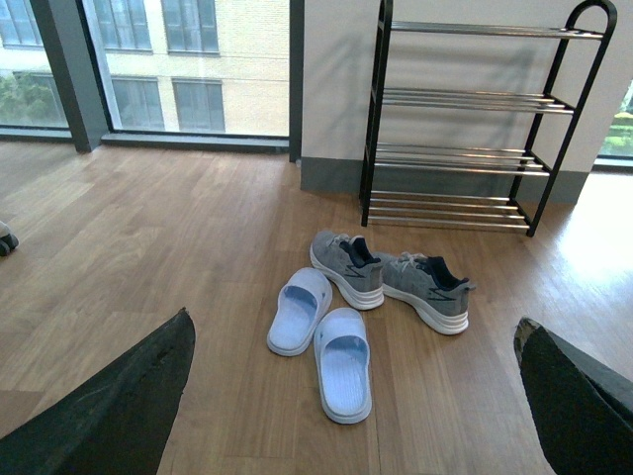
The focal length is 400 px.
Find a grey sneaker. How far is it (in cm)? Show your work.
Pixel: (341, 256)
Edges: (334, 282), (368, 250)
Apparent size = sqrt((368 - 334)^2 + (282 - 250)^2) = 47 px
Real size: about 10.6 cm
Depth = focal length * real size / apparent size = 400 * 10.6 / 47 = 90.2 cm
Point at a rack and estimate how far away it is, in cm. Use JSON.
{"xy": [381, 205], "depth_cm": 129.7}
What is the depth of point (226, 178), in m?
1.487
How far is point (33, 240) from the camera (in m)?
1.091
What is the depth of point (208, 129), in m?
1.764
